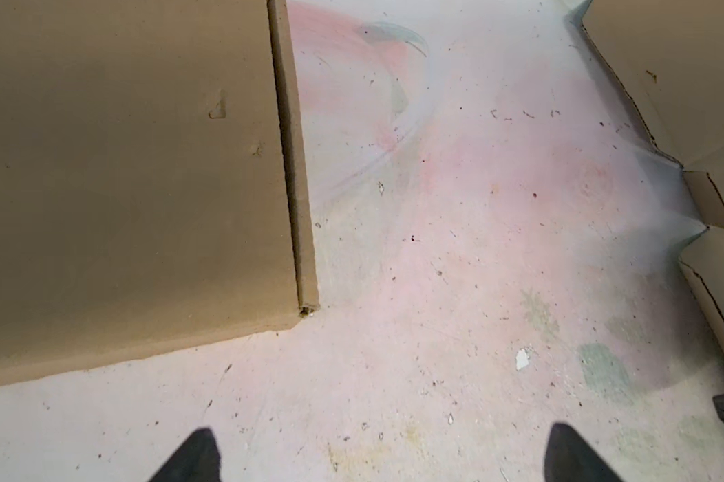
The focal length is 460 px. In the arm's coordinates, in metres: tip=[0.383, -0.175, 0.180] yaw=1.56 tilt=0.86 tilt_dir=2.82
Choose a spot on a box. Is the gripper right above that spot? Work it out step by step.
Box: pixel (21, 190)
Where the gripper would land: (266, 392)
Offset right in the image ≈ -0.111 m
Offset up in the image ≈ 0.078 m
Image right, in the arm's axes = (cos(yaw), sin(yaw)) = (cos(1.56), sin(1.56)) = (0.011, 1.000)
Image up, in the arm's axes = (-sin(yaw), cos(yaw)) = (-1.000, 0.011)
Move = offset right · image right + offset up · image up = -0.111 · (0.011, 1.000) + 0.078 · (-1.000, 0.011) = (-0.079, -0.110) m
Target = tip + move = (0.383, -0.175) + (-0.079, -0.110) = (0.304, -0.285) m
Distance to move = √((-0.079)² + (-0.110)²) = 0.135 m
Lined up (within 0.02 m)? 0.135 ≥ 0.02, so no
